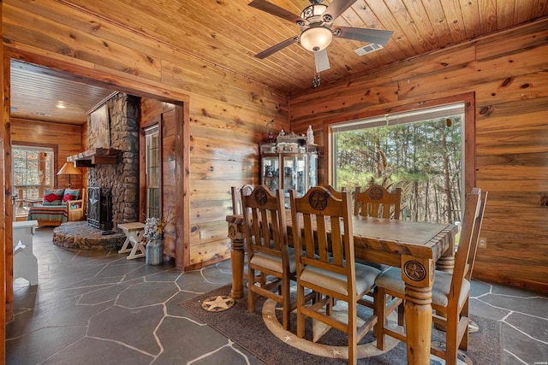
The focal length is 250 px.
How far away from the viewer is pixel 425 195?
3.44 metres

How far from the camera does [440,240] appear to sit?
1.50 meters

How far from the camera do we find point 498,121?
2.79 meters

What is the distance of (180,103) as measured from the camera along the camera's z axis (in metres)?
3.23

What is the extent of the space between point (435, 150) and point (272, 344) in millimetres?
3135

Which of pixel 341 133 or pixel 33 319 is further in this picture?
pixel 341 133

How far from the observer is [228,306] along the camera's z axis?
2328mm

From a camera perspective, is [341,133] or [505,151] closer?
[505,151]

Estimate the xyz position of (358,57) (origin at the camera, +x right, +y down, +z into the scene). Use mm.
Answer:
(1156, -1714, 3379)

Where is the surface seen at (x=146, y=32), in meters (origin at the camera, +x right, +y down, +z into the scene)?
(-1.44, -1.71, 2.79)

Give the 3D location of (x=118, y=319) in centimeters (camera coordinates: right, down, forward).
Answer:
(-134, 118, 213)

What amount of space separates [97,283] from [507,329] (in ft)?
13.1

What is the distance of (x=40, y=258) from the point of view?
3787 millimetres

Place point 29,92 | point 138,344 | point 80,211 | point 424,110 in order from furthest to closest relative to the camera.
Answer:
1. point 80,211
2. point 29,92
3. point 424,110
4. point 138,344

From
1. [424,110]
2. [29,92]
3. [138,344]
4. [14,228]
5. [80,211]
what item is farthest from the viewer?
[80,211]

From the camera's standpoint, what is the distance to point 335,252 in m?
1.57

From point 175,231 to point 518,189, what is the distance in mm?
4250

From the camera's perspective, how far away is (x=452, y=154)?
3.21 meters

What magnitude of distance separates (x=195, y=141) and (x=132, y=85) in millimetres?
965

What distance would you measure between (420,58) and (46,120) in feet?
30.3

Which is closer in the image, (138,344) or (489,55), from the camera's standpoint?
(138,344)

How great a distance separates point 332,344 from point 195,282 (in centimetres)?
175

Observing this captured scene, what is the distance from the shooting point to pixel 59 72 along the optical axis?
231 cm
